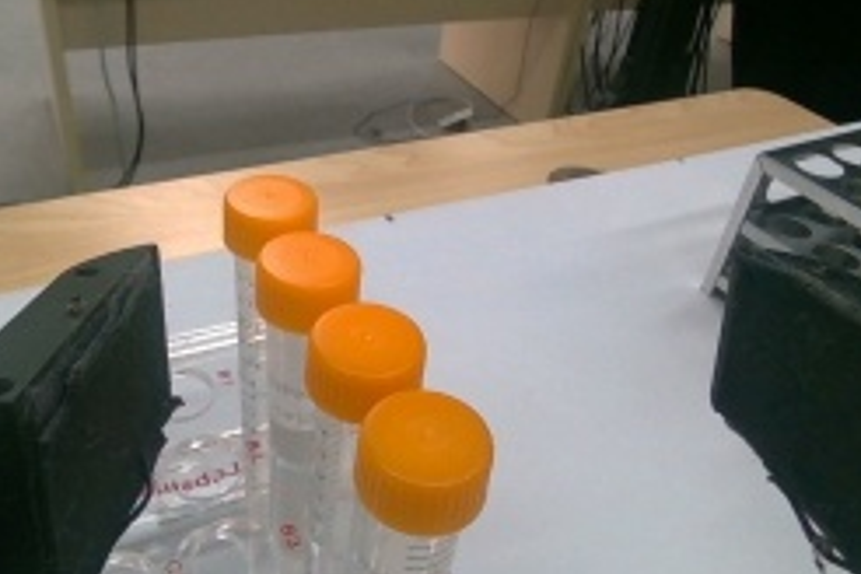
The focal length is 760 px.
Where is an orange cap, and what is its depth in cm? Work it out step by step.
Location: (421, 463)
Opposite edges: (412, 534), (435, 392)
Span in the image = sqrt((435 - 412)^2 + (534 - 392)^2) = 144 px
Physical span: about 2.2 cm
Distance = focal length * physical span / span in the image = 760 * 2.2 / 144 = 11.6 cm
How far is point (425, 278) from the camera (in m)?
0.35
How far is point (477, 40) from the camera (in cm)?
211.4
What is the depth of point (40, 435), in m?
0.07
